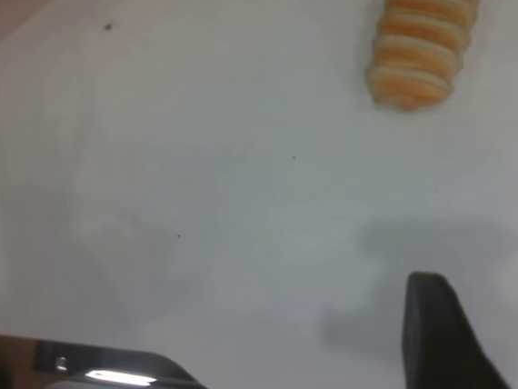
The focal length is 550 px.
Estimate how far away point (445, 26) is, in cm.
37.5
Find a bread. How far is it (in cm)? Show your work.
Position in the image: (423, 34)
Edges: (383, 14), (471, 38)
Size in the image = √((471 - 383)² + (38 - 14)²) = 91 px
True size ≈ 6.3 cm
Distance from the camera = focal length × true size / size in the image = 550 × 6.3 / 91 = 38.1 cm
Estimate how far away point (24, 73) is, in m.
0.442
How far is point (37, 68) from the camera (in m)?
0.441
